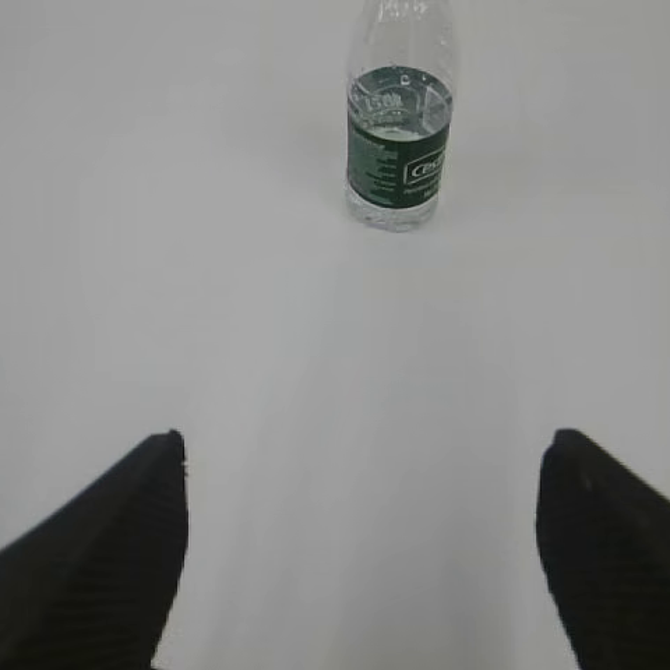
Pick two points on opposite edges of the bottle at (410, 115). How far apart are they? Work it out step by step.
Physical size ≈ 5.6 cm
Endpoints: (346, 115), (451, 115)
Size in pixels = 451 - 346 = 105 px
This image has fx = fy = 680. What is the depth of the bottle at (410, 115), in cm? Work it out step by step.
Distance = focal length * physical size / size in pixels = 680 * 5.6 / 105 = 36.3 cm
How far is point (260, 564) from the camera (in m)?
0.324
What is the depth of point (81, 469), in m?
0.346
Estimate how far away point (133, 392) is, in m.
0.368
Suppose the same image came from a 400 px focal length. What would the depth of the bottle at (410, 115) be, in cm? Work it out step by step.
Distance = focal length * physical size / size in pixels = 400 * 5.6 / 105 = 21.3 cm
